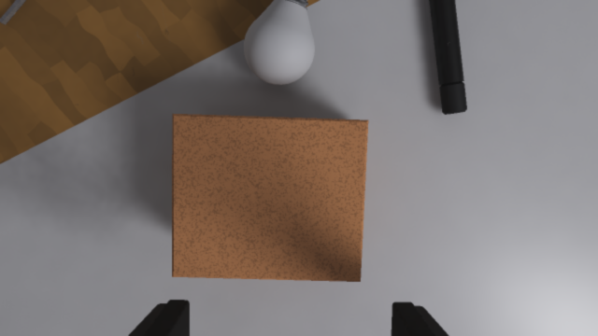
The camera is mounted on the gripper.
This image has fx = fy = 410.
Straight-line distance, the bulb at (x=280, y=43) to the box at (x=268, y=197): 6 centimeters.
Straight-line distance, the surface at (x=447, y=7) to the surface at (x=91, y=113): 16 centimeters.
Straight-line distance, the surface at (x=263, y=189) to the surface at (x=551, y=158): 14 centimeters.
